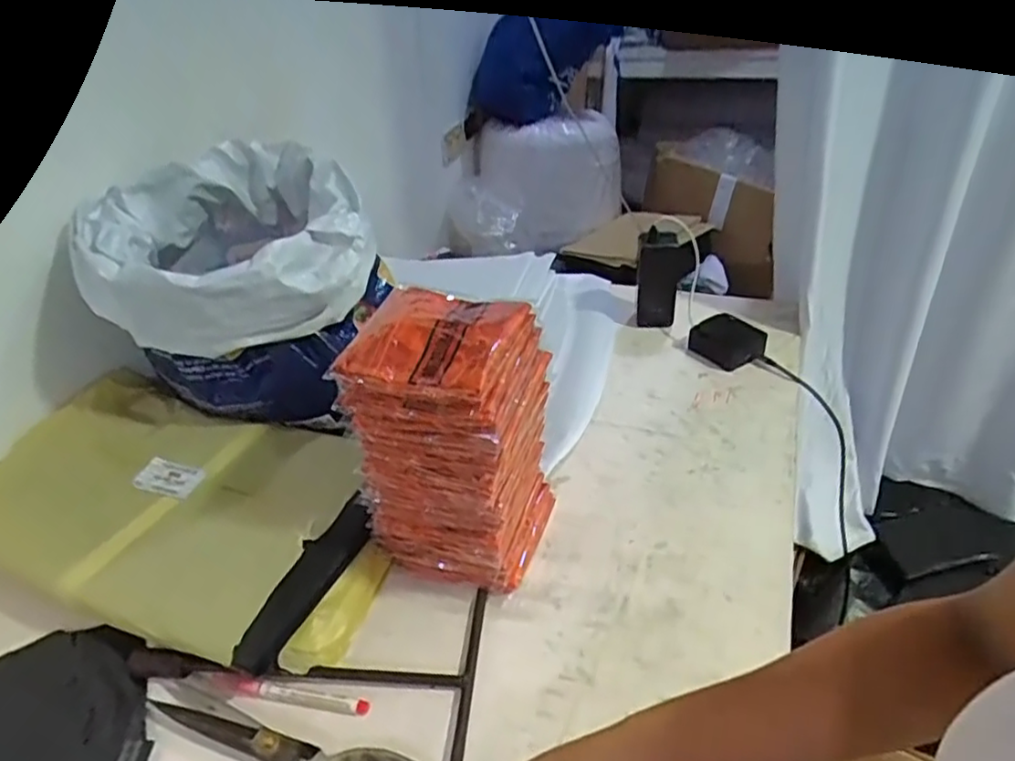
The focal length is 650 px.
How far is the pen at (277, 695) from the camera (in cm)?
53.5
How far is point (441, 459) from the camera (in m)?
0.52
